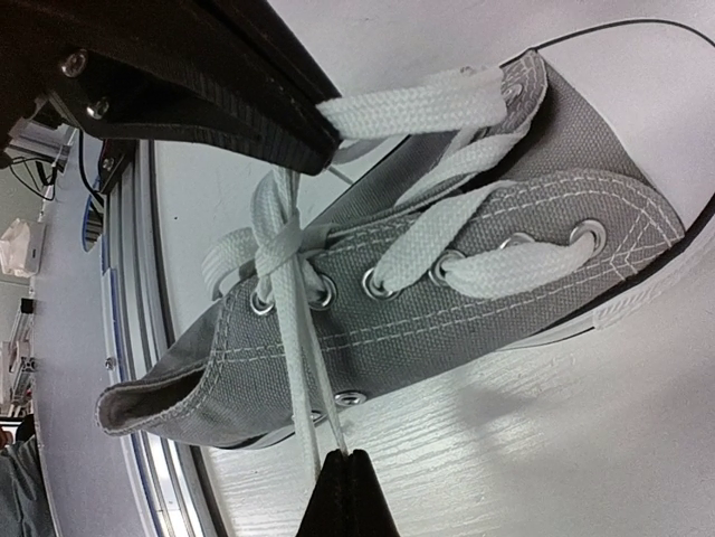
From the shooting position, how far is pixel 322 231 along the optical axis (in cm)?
9.5

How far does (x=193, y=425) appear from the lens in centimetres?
10.7

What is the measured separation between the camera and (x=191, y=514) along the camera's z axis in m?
0.19

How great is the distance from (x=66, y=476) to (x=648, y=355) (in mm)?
603

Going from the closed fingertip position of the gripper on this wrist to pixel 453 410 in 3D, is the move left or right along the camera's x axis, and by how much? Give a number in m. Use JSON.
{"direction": "right", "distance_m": 0.035}

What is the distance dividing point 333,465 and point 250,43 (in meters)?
0.10

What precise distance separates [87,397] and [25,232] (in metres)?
0.44

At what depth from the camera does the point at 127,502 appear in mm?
245

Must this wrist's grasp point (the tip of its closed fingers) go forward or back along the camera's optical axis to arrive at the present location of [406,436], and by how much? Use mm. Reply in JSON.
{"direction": "forward", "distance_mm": 44}

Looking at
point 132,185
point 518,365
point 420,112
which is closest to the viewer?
point 420,112

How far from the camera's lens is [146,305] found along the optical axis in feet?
0.83

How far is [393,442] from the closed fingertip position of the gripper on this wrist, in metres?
0.05

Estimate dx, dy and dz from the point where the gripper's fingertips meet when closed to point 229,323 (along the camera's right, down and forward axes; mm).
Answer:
(-35, -36, 6)

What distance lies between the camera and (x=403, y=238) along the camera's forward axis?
0.09 metres

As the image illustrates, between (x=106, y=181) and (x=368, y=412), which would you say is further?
(x=106, y=181)

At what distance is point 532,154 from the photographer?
0.08 meters

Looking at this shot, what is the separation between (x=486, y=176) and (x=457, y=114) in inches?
0.90

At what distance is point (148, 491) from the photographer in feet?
0.73

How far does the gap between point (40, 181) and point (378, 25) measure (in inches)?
28.29

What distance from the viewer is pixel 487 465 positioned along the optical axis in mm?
118

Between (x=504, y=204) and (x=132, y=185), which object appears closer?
(x=504, y=204)

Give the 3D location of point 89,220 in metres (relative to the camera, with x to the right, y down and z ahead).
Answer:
(-0.296, -0.055, 0.369)

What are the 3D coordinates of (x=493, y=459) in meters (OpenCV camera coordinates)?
(0.050, 0.067, 0.118)

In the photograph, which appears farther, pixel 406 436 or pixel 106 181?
pixel 106 181

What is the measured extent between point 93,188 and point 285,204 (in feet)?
1.36

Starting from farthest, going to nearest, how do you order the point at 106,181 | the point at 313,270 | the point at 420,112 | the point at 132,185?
the point at 106,181 > the point at 132,185 > the point at 313,270 > the point at 420,112

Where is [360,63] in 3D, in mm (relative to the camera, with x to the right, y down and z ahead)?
(6, -108, 182)
